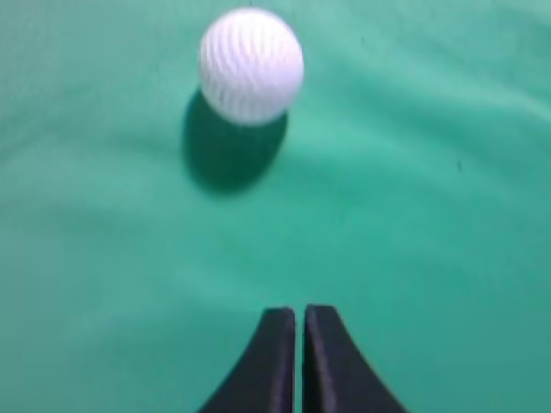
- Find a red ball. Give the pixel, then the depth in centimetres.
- I can't spot any red ball.
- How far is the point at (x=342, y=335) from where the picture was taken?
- Roughly 10.3 centimetres.
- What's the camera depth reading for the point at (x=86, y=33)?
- Roughly 24.2 centimetres.
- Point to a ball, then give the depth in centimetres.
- (x=250, y=66), 20.8 centimetres
